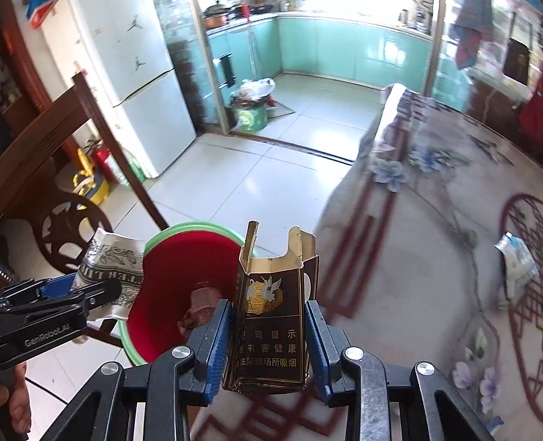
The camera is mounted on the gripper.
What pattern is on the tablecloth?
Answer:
It has flowers, curling scrolls and dark stripes.
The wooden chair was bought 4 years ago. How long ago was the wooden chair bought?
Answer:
4 years ago
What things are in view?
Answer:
A table with a patterned cloth, a crumpled brown wrapper in a black gripper, a silvery wrapper, a round red and green container, a wooden chair, a fridge and a tiled floor.
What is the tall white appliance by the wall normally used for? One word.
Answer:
Refrigeration
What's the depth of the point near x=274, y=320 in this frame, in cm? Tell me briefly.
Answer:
Approximately 10.3 cm.
